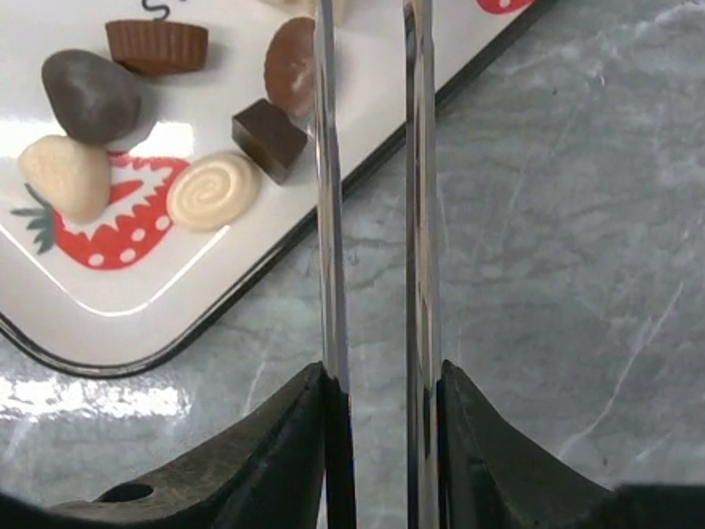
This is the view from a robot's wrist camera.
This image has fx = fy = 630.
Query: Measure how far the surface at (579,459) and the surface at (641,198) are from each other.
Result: ~12.5 cm
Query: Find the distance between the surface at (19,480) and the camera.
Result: ~26.5 cm
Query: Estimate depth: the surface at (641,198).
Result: ~28.0 cm
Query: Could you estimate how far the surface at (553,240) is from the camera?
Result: ~27.7 cm
